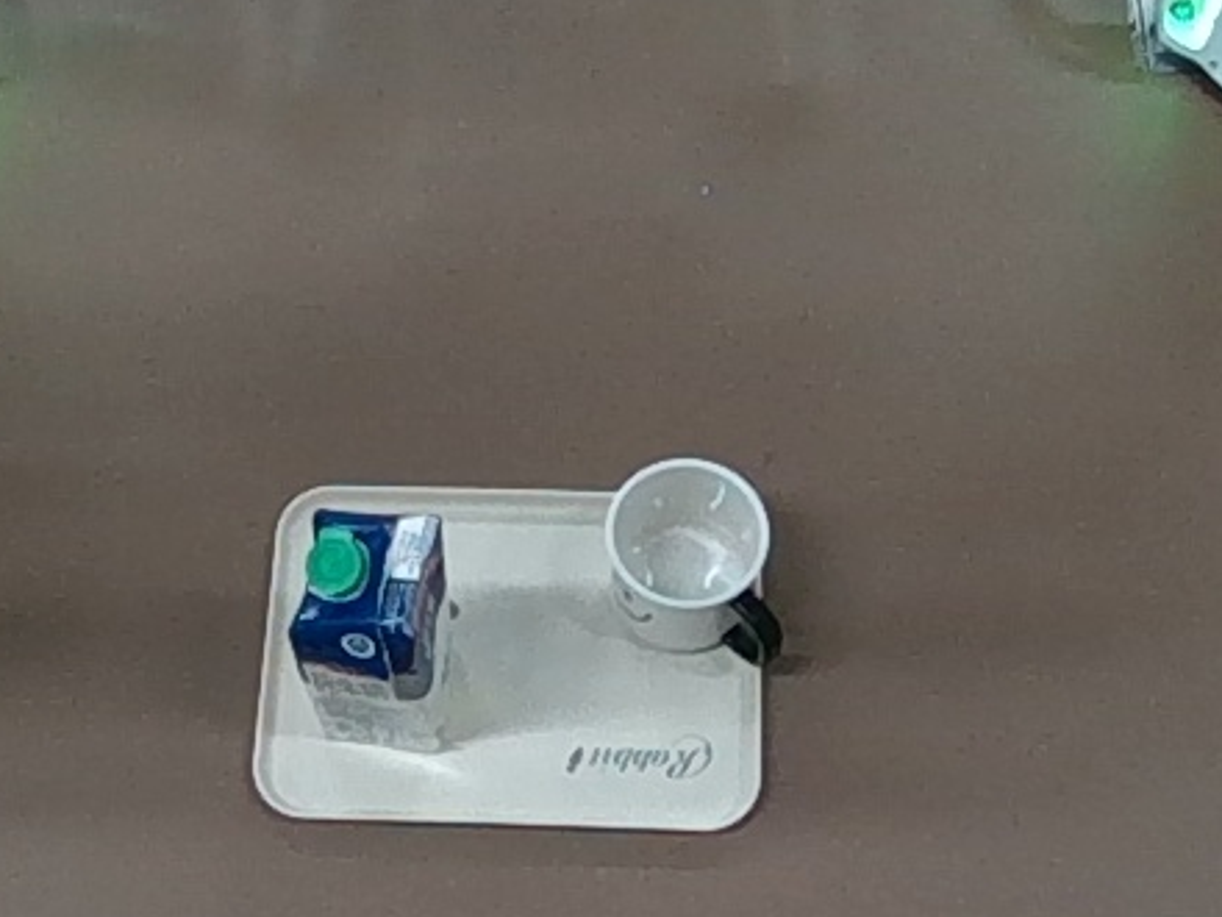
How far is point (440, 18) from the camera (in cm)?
129.4
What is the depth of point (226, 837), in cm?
110.0
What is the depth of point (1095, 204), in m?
1.25
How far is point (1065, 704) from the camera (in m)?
1.11
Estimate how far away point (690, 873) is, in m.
1.08
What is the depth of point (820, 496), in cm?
116.9
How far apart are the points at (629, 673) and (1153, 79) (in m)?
0.58
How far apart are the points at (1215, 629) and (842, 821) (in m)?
0.27
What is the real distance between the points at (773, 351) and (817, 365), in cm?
3.1
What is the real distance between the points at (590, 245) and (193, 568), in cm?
34.3
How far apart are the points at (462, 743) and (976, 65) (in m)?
0.61
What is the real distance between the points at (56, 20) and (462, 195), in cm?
33.5
